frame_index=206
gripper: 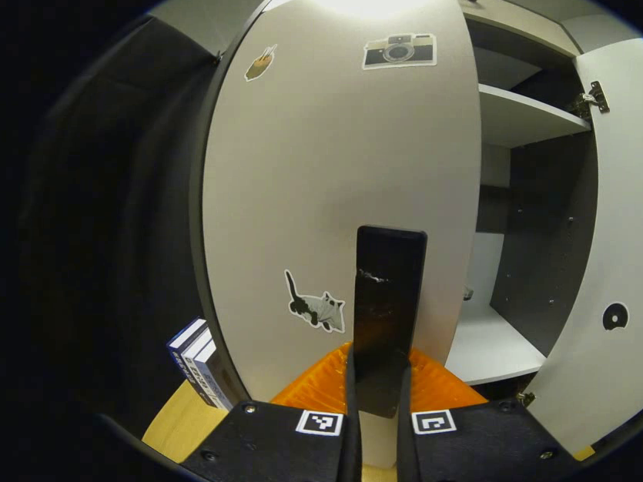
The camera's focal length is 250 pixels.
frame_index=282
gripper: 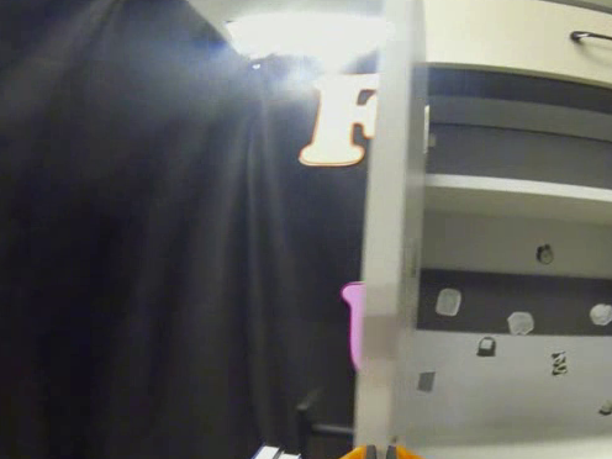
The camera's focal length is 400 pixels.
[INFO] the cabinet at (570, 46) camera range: 7 inches
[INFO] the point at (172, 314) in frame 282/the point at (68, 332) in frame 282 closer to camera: the point at (68, 332) in frame 282
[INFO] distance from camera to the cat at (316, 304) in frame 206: 6 inches
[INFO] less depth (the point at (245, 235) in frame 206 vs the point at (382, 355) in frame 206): the point at (382, 355) in frame 206
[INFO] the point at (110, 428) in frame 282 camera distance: 14 inches
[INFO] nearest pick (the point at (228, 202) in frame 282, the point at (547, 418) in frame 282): the point at (547, 418) in frame 282
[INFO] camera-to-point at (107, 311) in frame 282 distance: 16 inches
